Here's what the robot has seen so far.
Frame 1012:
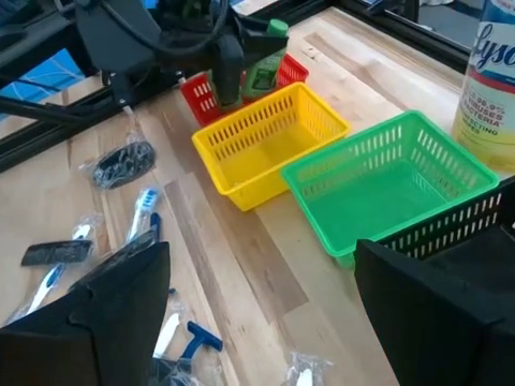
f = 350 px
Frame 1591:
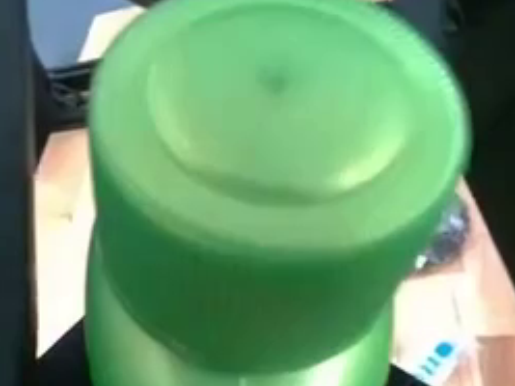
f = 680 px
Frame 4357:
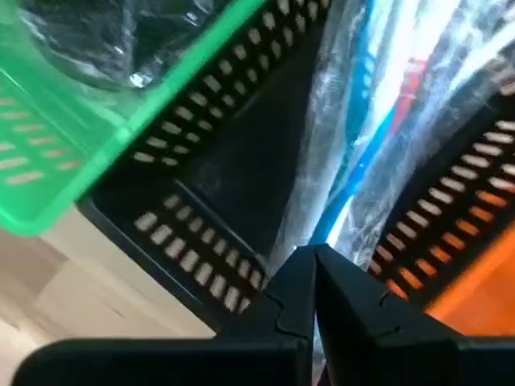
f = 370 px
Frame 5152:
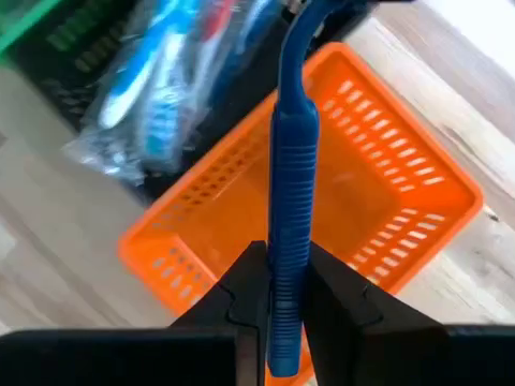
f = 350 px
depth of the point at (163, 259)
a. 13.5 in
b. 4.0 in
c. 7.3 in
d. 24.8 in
c. 7.3 in
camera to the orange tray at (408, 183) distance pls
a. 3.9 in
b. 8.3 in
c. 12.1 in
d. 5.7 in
b. 8.3 in
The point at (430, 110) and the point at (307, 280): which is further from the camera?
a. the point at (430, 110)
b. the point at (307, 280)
a. the point at (430, 110)
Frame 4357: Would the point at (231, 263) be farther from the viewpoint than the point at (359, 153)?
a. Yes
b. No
a. Yes
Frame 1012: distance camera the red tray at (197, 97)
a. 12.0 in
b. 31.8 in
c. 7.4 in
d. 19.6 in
d. 19.6 in
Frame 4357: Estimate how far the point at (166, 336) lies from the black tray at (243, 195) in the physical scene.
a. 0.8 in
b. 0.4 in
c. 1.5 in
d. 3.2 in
d. 3.2 in
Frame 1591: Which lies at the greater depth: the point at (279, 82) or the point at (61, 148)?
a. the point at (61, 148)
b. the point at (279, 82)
a. the point at (61, 148)
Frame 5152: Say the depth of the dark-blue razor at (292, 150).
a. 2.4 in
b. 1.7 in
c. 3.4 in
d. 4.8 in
c. 3.4 in
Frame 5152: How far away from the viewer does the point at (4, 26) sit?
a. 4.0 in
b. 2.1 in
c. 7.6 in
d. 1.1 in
c. 7.6 in
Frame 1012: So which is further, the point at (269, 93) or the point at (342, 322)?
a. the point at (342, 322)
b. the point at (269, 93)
b. the point at (269, 93)
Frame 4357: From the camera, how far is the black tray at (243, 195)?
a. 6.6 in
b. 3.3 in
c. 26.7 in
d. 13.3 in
a. 6.6 in
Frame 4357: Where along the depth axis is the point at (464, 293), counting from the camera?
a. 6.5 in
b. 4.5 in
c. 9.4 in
b. 4.5 in
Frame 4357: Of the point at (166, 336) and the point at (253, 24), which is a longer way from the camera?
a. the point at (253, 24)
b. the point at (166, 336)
b. the point at (166, 336)
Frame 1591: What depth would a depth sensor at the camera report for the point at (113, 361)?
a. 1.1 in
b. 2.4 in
b. 2.4 in
